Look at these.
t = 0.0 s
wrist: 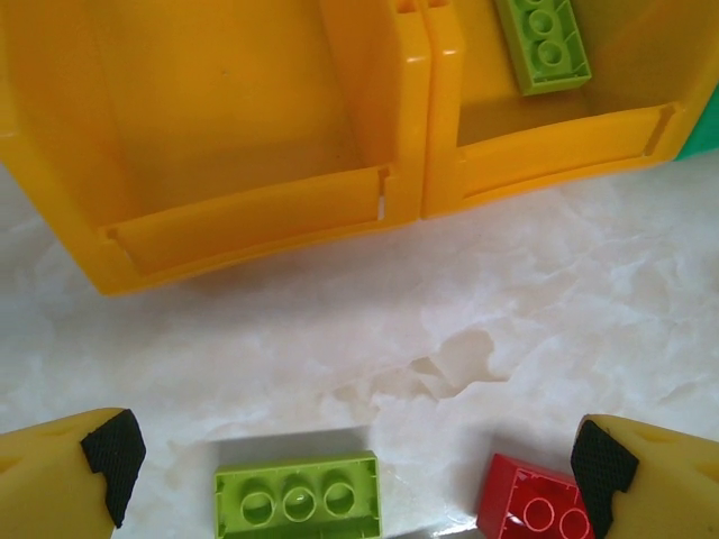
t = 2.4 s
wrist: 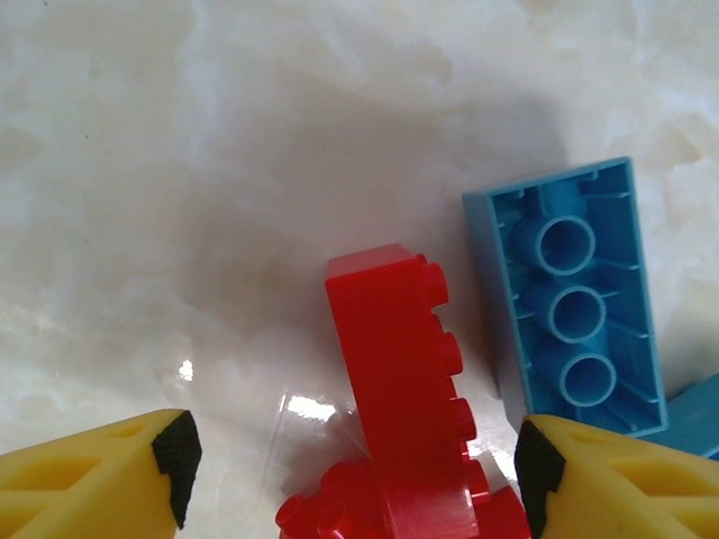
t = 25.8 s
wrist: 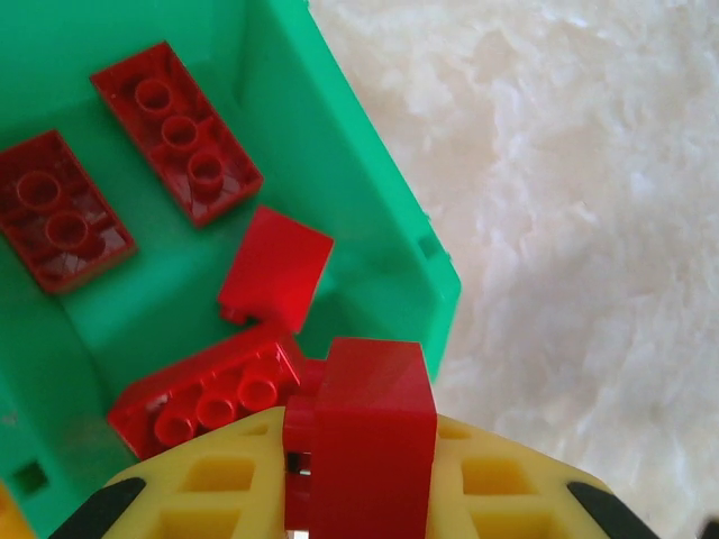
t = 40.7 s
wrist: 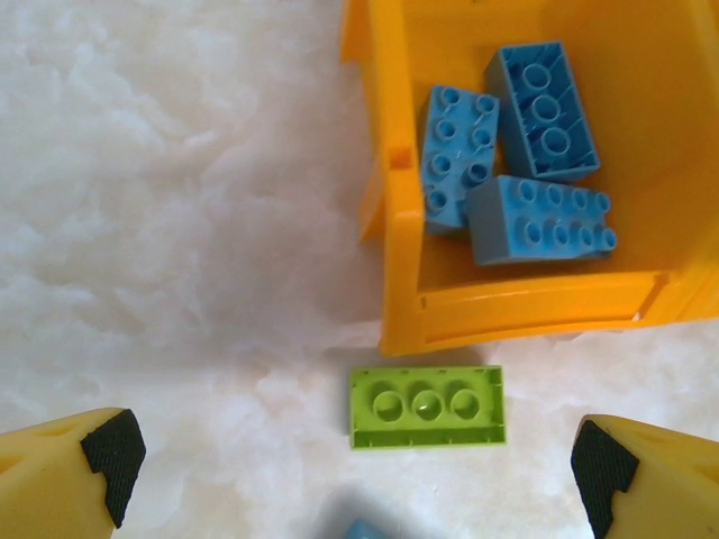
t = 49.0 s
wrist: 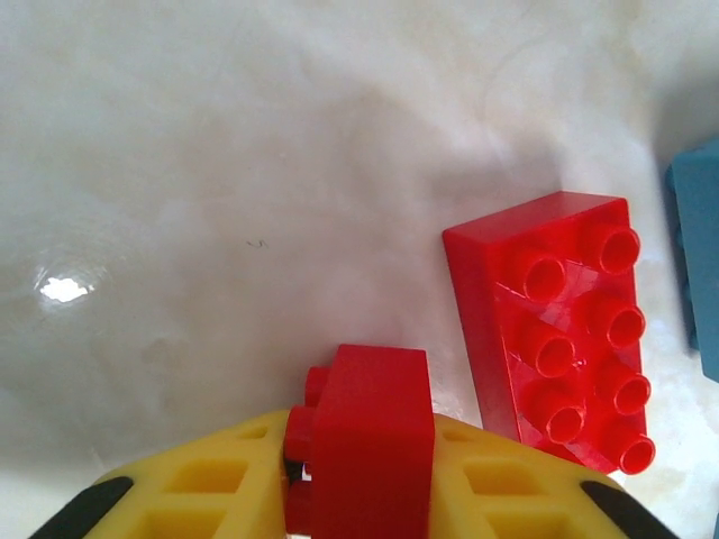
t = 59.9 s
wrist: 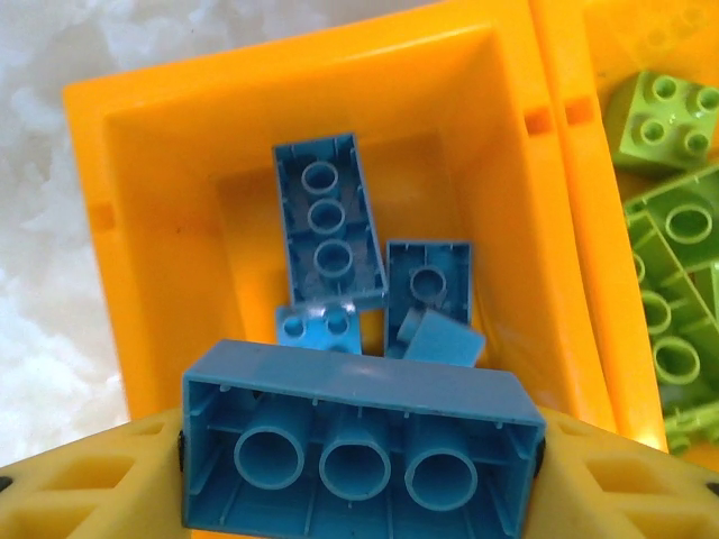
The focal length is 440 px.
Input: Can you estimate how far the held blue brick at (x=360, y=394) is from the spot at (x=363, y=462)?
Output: 0.7 in
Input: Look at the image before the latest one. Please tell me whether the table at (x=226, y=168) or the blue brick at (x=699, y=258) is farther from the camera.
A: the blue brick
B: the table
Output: A: the blue brick
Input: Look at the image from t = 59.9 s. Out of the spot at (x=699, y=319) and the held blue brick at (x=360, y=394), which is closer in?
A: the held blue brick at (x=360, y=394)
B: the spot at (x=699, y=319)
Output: A: the held blue brick at (x=360, y=394)
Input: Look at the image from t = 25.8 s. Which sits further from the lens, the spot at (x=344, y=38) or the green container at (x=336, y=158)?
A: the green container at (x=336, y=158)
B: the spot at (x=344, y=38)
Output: B: the spot at (x=344, y=38)
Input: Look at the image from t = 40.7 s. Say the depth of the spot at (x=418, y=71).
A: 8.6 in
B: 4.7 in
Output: A: 8.6 in
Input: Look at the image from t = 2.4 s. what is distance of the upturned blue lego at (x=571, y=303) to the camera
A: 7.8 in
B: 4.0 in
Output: B: 4.0 in
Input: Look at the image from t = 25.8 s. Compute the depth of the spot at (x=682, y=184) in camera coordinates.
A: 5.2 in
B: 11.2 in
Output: B: 11.2 in
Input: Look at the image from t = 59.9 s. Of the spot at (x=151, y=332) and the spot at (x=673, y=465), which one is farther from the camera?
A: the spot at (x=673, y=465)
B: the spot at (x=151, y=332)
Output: B: the spot at (x=151, y=332)
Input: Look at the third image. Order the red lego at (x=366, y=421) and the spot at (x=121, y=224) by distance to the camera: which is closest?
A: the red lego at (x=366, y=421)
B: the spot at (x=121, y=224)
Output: A: the red lego at (x=366, y=421)
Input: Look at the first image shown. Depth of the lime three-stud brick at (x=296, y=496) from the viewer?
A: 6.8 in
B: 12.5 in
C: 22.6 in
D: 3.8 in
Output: A: 6.8 in
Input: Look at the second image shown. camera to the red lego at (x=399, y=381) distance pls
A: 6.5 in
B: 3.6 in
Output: B: 3.6 in
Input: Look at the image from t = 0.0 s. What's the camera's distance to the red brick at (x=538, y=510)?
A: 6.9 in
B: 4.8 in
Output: A: 6.9 in
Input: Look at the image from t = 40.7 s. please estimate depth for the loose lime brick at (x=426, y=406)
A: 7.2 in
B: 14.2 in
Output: A: 7.2 in
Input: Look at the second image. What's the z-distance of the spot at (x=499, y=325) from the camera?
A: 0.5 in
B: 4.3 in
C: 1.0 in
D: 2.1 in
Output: B: 4.3 in
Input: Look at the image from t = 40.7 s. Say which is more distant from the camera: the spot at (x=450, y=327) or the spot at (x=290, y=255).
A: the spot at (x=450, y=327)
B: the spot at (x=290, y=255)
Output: B: the spot at (x=290, y=255)
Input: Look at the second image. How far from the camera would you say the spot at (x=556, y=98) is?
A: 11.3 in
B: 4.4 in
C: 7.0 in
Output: B: 4.4 in
